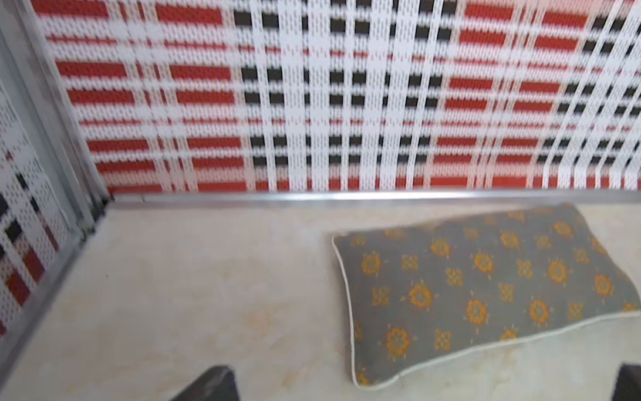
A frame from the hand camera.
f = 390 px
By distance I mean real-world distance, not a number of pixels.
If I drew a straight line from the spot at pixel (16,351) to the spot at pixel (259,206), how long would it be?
Around 27.5 cm, point to point.

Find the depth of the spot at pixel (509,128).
The camera is 58.8 cm from the spot at pixel (509,128).

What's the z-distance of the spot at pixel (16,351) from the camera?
About 52.3 cm from the camera.

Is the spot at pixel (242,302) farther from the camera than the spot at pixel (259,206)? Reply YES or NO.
NO

